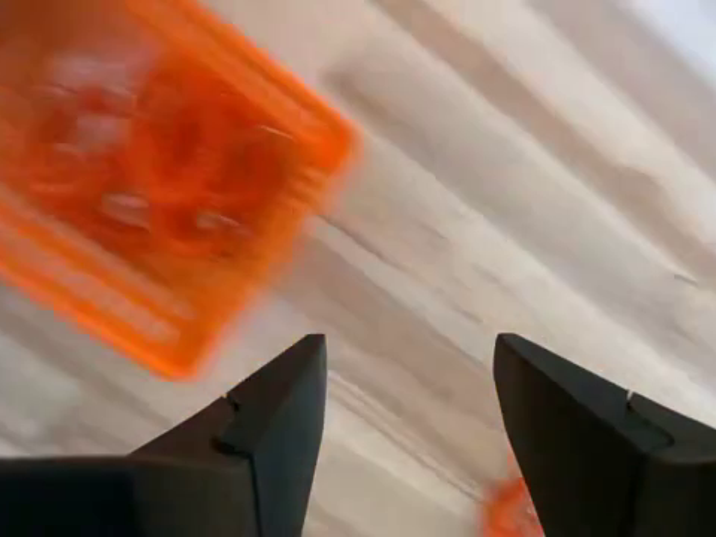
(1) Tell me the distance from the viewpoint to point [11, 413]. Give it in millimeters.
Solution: Close to 233 mm.
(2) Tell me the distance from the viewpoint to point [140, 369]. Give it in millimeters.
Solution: Close to 235 mm.
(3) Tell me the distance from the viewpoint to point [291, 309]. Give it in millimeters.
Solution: Close to 237 mm.
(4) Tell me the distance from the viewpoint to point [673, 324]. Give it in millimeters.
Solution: Close to 255 mm.
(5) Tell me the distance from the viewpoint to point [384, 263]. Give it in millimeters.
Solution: Close to 237 mm.
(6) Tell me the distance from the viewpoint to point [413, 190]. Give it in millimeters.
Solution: Close to 233 mm.
